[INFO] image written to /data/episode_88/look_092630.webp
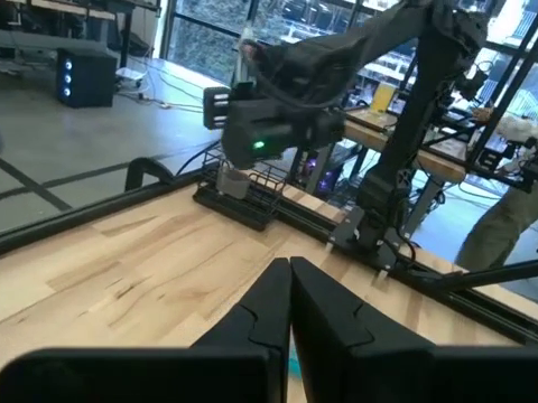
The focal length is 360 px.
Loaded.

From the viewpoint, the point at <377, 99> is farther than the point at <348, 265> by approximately 5.4ft.
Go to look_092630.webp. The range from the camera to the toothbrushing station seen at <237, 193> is 2.1ft.
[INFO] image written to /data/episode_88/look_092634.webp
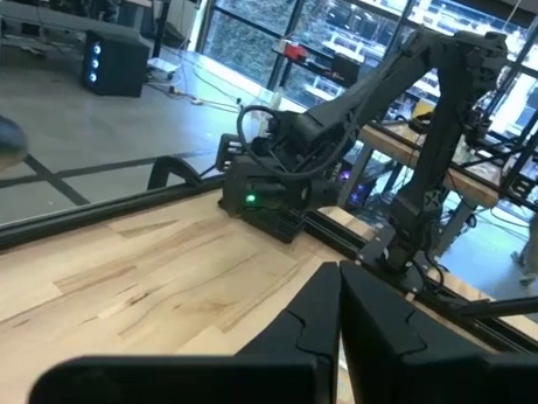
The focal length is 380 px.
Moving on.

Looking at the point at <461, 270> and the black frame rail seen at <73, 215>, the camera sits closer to the black frame rail seen at <73, 215>.
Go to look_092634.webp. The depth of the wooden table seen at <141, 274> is 1.6ft.
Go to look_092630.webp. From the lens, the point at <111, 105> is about 11.8ft away.
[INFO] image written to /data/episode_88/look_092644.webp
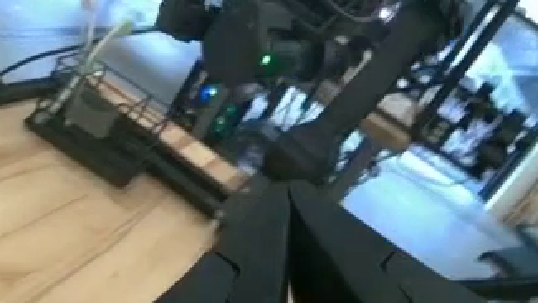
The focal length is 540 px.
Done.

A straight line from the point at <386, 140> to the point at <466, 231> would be 8.2ft long.
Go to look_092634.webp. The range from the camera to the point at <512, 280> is 9.2ft.
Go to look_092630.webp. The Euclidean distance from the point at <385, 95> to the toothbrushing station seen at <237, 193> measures 6.3ft.
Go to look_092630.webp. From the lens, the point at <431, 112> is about 1.9ft away.
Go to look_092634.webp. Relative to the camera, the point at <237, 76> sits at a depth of 18.2ft.
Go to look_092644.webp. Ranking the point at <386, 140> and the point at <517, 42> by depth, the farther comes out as the point at <517, 42>.
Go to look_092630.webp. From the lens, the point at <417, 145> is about 2.0ft away.
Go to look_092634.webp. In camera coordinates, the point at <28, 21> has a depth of 9.5ft.
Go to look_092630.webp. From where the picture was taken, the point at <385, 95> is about 7.5ft away.
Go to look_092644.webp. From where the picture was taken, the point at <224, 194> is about 2.5ft away.
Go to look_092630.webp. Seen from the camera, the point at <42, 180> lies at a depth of 6.9ft.
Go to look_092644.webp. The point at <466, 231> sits 13.4ft from the camera.
